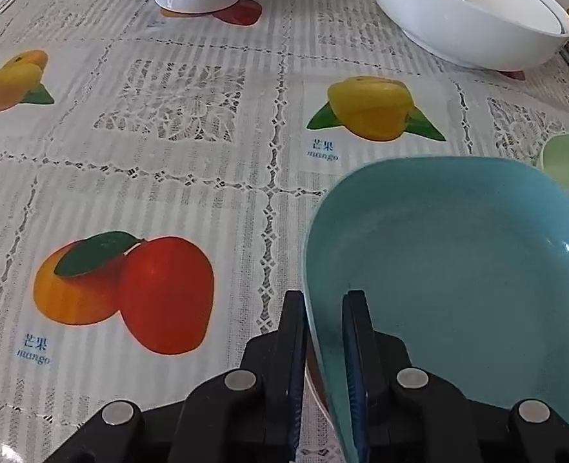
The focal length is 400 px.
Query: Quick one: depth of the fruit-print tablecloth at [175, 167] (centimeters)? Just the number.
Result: 19.4
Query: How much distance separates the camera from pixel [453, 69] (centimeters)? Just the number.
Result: 27.9
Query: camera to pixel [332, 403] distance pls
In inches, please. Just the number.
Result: 4.0
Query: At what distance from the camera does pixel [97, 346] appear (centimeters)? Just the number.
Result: 14.5
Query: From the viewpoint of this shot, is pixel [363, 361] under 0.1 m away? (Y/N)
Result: Y.
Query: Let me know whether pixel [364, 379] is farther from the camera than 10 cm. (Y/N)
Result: N.
